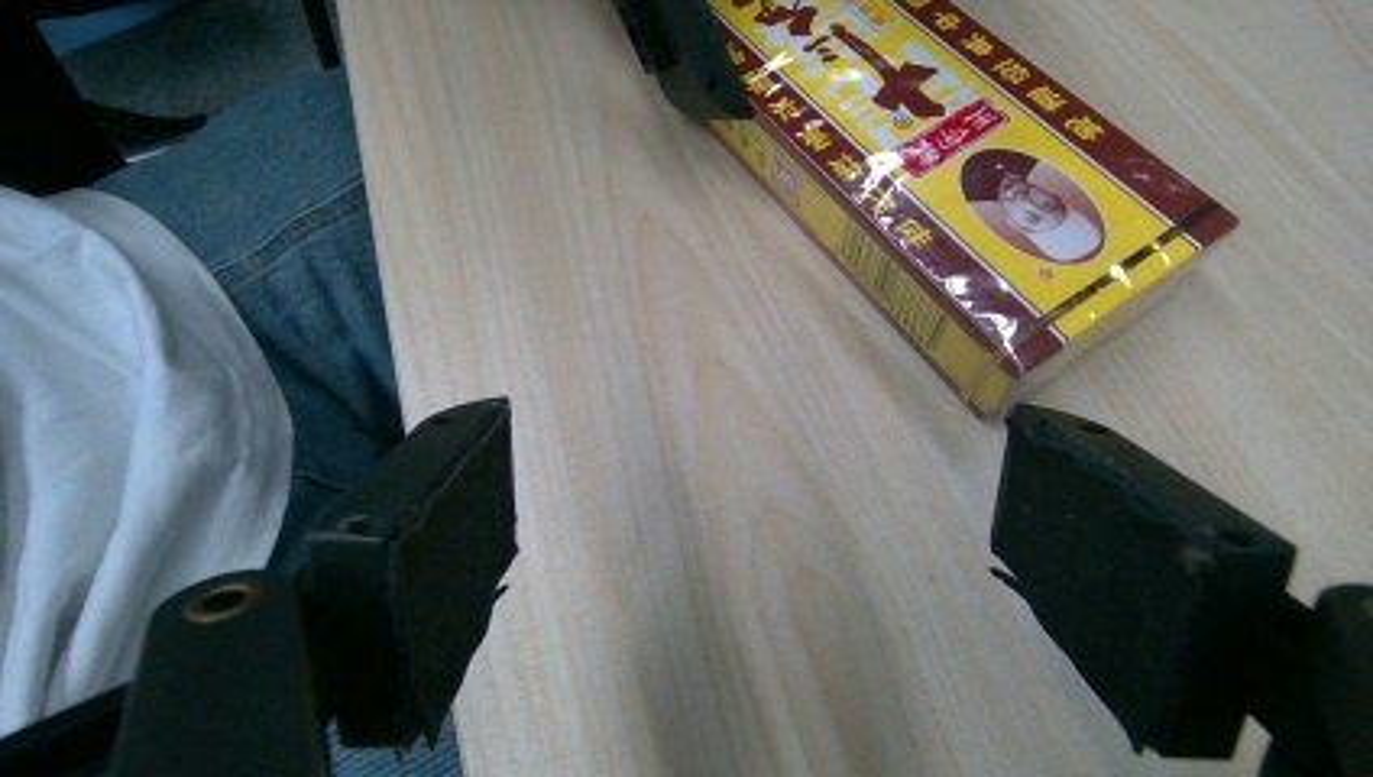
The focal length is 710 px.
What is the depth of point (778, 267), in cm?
17.0
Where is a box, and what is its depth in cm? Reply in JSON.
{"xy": [1002, 218], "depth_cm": 14.3}
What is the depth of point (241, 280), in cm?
29.6
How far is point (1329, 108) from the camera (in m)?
0.18
